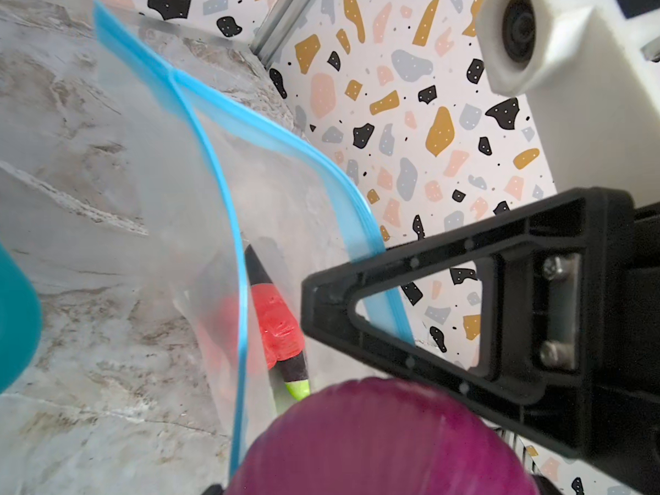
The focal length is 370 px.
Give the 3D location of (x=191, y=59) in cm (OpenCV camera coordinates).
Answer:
(-16.0, -20.5, 49.4)

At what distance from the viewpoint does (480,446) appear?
6.6 cm

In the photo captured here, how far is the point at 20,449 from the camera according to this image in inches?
8.27

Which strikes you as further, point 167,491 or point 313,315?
point 167,491

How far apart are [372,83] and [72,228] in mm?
454

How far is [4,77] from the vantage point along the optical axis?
32.4 cm

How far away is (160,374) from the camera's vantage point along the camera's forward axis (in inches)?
10.87

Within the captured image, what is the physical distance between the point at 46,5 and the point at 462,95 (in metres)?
0.465

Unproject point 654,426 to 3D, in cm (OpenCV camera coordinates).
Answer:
(6.8, 3.5, 6.7)

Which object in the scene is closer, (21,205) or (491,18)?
(491,18)

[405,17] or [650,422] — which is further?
[405,17]

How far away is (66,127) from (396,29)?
0.434m

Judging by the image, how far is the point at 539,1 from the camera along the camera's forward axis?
106mm

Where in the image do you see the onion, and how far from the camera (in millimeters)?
(384,461), 64 millimeters

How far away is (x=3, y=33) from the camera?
0.345 m

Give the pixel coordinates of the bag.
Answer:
(170, 186)

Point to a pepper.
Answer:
(275, 318)

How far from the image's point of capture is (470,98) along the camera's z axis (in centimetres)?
53.6

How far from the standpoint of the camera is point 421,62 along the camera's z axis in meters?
0.559

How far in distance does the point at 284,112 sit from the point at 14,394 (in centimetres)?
46.3
